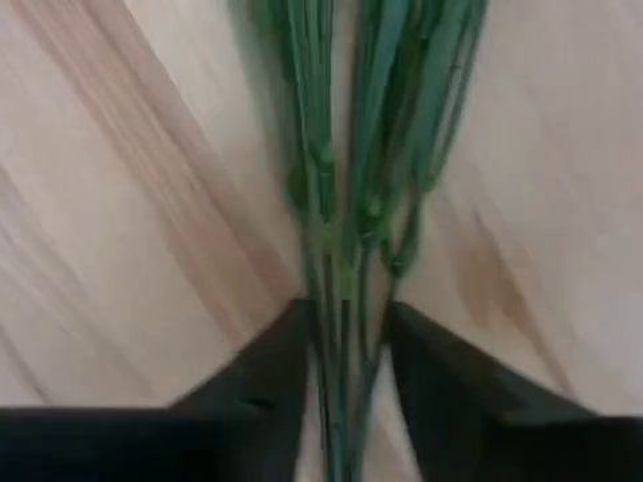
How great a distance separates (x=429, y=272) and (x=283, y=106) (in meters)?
0.044

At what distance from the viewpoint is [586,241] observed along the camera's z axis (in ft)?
0.292

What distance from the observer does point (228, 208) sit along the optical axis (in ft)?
0.266

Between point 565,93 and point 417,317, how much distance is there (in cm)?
5.2

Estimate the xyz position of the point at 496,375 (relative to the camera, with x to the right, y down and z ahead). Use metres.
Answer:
(0.028, 0.021, 0.069)

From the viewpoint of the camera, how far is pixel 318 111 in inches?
3.37

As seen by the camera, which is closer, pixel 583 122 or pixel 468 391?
pixel 468 391

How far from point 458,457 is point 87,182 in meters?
0.078

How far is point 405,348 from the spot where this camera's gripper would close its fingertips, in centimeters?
2.3

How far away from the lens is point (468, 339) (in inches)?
3.63

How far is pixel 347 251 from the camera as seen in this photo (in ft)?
0.300

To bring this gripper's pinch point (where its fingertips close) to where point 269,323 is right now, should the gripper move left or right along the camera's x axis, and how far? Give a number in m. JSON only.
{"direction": "left", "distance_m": 0.018}

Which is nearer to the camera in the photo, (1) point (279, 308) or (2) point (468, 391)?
(2) point (468, 391)

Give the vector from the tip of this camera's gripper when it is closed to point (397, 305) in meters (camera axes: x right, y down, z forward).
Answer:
(0.008, -0.005, -0.015)

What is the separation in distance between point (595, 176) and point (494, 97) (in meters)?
0.026

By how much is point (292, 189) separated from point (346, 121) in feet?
0.063

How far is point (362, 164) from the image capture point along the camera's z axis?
89mm

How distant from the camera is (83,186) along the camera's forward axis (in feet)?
0.252

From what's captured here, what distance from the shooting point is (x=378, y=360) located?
9.5 cm

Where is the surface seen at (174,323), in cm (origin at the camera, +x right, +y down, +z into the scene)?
(-2.9, 1.6, 8.4)

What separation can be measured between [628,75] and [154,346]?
4.15 inches

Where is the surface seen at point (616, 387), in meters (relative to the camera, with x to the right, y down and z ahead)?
(0.066, 0.033, 0.097)

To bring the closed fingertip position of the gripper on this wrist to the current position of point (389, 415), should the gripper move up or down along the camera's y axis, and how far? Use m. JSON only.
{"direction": "down", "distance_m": 0.020}

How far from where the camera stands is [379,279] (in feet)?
0.304
